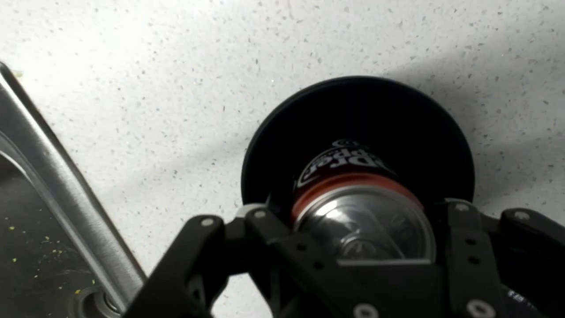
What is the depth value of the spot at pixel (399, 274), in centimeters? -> The spot at pixel (399, 274) sits about 9.3 centimeters away.
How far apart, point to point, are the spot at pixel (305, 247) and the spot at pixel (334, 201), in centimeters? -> My estimate is 3.2 centimeters.
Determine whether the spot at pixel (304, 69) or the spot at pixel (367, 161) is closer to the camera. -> Looks like the spot at pixel (367, 161).
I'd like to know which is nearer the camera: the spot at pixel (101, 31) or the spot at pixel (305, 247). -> The spot at pixel (305, 247) is nearer.
